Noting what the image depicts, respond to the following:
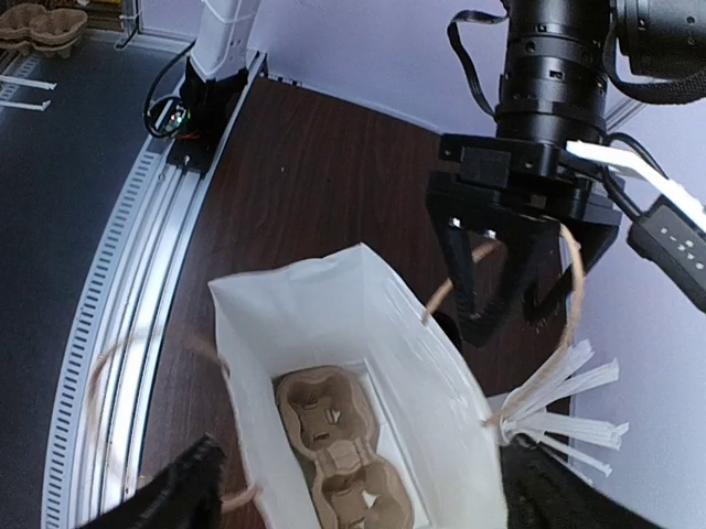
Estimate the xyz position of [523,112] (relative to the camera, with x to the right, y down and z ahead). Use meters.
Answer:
(0.076, -0.068, 0.152)

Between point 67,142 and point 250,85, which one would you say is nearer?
point 67,142

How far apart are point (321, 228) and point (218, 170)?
18.4 centimetres

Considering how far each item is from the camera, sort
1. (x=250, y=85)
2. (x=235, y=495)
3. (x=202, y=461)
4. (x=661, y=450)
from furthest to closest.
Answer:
1. (x=250, y=85)
2. (x=661, y=450)
3. (x=235, y=495)
4. (x=202, y=461)

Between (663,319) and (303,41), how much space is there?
824mm

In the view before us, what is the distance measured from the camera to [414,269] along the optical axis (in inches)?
23.27

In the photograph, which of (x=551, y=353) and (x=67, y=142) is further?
(x=551, y=353)

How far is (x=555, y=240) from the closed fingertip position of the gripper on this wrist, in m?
0.113

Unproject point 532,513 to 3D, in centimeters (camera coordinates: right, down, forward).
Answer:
(4.5, 6.5, 7.5)

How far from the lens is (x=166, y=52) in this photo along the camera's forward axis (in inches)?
22.83

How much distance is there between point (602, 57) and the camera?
5.25 inches

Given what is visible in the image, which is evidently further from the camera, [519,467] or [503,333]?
[503,333]

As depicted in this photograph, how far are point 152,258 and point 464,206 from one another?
437 millimetres

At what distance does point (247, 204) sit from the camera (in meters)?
0.533

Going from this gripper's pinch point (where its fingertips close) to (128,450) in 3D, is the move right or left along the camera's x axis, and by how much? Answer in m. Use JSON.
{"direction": "left", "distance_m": 0.283}

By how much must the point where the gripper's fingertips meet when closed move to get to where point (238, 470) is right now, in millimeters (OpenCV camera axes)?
(-150, 204, 307)

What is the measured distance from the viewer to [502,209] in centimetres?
14.7

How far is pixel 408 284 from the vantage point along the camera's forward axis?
1.891ft

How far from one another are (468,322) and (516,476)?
4.12 inches

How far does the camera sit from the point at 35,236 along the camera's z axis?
395 mm

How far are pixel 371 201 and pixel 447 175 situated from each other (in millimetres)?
446

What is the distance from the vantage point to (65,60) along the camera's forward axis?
49.7cm

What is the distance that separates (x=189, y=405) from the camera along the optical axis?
1.339 feet

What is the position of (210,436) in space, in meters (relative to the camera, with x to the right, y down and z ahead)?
(-0.183, 0.216, 0.403)

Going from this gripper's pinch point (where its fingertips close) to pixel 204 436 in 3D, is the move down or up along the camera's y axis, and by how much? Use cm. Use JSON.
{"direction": "down", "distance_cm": 16.1}

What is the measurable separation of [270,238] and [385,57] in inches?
16.33

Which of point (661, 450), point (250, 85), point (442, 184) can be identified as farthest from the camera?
point (250, 85)
